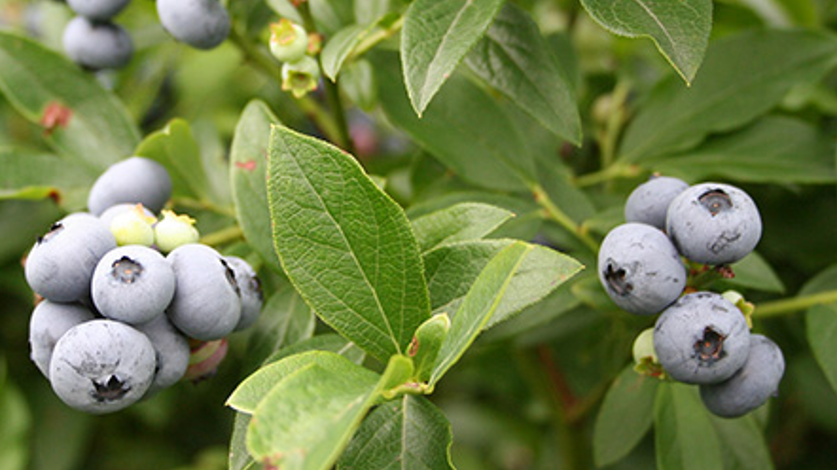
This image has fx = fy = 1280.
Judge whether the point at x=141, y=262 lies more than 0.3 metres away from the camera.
No
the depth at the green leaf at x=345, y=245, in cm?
19.2 centimetres or so.
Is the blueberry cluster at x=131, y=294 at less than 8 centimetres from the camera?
No
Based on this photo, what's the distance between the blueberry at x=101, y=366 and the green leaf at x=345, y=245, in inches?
Around 1.6 inches.
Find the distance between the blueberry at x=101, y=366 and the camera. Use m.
0.186 metres or so.
